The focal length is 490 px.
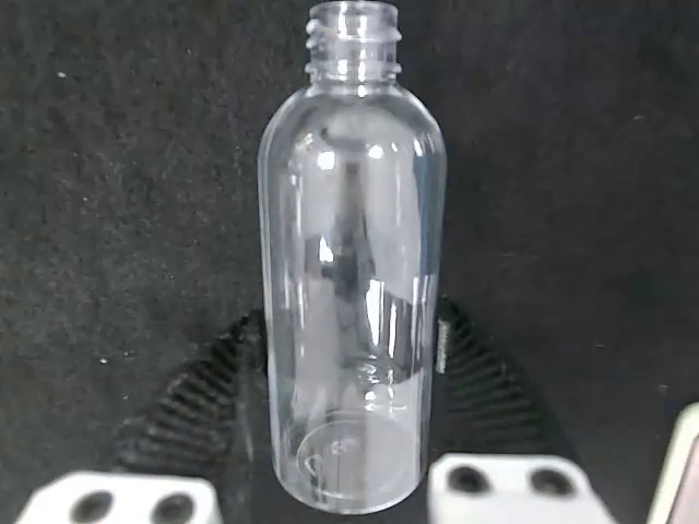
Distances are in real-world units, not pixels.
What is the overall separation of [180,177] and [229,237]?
22 millimetres

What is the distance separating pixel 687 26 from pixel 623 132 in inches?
1.21

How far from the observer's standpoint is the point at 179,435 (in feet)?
0.299

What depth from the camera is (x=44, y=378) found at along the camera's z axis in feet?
0.537

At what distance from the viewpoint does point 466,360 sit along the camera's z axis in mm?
109

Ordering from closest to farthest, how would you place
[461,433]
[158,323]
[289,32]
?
[461,433] → [289,32] → [158,323]

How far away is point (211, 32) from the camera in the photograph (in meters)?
0.128

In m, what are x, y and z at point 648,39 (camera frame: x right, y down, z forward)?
(0.082, -0.058, 0.133)

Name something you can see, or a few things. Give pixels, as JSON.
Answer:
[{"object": "clear bottle", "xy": [350, 218]}]

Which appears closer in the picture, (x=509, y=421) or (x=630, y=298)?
(x=509, y=421)

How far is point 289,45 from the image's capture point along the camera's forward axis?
0.130 meters

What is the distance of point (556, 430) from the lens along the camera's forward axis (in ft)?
0.288

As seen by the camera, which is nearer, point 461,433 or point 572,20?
point 461,433

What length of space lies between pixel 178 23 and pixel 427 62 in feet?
0.214

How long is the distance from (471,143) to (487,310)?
5.4cm

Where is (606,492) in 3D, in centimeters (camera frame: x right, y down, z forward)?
(10.1, 9.0, 19.0)

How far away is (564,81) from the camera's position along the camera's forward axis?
0.446 feet

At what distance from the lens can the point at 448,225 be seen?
0.491ft
